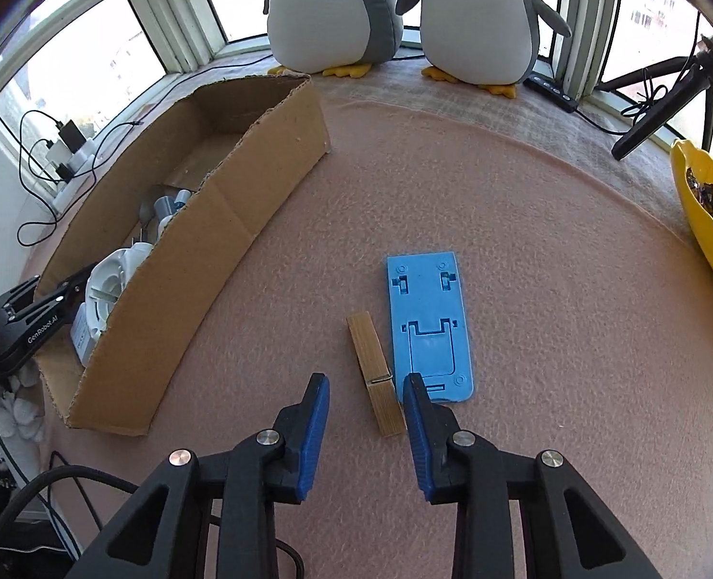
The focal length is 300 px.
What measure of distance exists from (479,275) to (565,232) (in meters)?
0.074

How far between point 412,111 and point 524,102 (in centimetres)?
12.9

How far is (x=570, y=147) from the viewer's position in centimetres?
19.2

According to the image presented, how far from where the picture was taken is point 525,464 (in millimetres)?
64

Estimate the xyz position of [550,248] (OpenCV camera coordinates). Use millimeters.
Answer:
(117, -27, 152)

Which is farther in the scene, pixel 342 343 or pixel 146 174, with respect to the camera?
pixel 146 174

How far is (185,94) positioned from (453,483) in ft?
2.030

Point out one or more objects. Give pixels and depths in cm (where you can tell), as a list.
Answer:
- wooden clothespin [374, 370]: 12.9 cm
- black tripod [664, 104]
- flat blue stand [428, 321]: 14.0 cm
- yellow fruit bowl [709, 222]

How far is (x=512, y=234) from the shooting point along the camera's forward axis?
0.160 m

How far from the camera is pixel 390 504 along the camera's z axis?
0.110 metres

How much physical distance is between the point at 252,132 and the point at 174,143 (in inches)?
6.70

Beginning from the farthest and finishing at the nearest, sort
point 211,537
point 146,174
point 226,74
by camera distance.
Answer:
point 226,74 > point 146,174 > point 211,537

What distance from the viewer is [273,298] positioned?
166 mm

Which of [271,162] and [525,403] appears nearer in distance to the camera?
[525,403]

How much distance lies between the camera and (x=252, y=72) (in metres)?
0.357

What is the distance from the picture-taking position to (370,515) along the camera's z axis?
0.109 metres

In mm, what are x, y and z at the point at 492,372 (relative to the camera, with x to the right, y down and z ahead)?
(66, 40, 129)

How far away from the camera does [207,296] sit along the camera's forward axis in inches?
6.36
